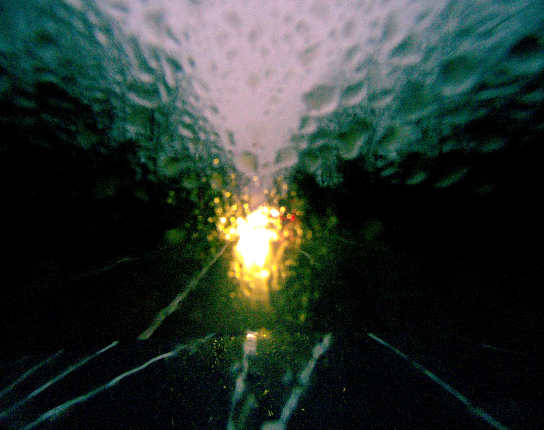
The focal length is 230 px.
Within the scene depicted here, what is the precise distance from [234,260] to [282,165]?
65.7 metres

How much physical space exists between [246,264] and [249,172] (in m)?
67.0

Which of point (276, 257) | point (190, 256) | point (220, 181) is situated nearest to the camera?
point (276, 257)

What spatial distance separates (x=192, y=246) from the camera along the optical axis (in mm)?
13531

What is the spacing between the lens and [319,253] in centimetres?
1002

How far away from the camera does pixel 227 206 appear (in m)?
68.4

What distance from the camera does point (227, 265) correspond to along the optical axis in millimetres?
7743

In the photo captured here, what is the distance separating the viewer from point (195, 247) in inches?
506

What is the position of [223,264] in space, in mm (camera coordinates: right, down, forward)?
(-1695, 1717, 7806)

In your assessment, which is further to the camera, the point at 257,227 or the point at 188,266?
the point at 257,227

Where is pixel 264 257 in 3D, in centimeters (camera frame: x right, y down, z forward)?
(-29, 168, 915)

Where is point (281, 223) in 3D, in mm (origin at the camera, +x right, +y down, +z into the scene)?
(1023, 932, 25203)

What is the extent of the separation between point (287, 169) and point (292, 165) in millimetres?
2093

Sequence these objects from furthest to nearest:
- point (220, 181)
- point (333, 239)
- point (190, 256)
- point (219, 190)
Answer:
point (219, 190), point (220, 181), point (333, 239), point (190, 256)

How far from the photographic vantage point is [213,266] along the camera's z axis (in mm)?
7513

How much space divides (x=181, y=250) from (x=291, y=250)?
5.96 m

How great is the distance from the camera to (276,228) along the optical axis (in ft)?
86.3

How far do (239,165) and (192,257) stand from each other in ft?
209

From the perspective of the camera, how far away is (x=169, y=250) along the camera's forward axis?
12.8 m

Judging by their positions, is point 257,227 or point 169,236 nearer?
point 169,236

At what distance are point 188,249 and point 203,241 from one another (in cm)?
384

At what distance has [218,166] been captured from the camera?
4101 centimetres

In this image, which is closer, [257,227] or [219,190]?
[257,227]
